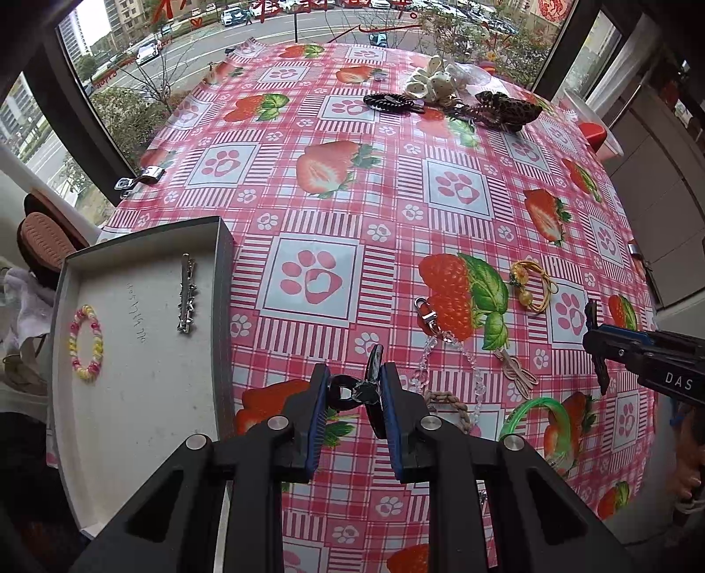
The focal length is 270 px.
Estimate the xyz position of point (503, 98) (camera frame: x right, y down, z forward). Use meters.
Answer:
(0.209, -0.289, 0.265)

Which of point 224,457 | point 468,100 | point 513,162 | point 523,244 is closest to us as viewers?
point 224,457

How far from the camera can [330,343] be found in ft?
0.651

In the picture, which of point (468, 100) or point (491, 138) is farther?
point (468, 100)

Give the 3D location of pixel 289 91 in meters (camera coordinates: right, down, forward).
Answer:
(-0.098, -0.311, 0.307)

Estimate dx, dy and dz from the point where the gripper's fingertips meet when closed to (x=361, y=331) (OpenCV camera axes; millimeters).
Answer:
(4, -13, 73)

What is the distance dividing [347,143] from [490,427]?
0.312 metres

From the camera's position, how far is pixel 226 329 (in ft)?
0.607

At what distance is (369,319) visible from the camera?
207mm

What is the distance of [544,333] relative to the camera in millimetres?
214

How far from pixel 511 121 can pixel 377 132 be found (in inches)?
8.76

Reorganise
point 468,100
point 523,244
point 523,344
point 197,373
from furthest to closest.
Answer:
1. point 468,100
2. point 523,244
3. point 523,344
4. point 197,373

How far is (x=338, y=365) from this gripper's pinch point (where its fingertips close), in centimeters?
6.6

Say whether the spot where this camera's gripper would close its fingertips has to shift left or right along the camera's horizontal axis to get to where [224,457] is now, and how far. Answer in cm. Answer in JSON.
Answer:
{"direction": "left", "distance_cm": 3.7}

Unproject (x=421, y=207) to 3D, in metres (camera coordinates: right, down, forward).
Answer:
(0.062, -0.090, 0.245)

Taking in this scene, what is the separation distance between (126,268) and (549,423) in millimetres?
425

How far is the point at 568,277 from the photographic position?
0.234 m

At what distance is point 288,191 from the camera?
0.242 m

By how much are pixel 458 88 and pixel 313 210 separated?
363mm

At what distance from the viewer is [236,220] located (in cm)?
22.8

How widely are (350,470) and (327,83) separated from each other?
1.586ft

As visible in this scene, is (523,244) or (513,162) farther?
(513,162)

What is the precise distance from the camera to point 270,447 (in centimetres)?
6.4

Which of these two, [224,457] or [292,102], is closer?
[224,457]

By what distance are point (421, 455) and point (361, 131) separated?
32.0 centimetres

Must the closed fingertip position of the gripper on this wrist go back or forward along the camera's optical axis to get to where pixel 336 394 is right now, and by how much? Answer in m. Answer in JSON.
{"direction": "back", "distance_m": 0.018}

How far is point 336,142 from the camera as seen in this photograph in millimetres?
268
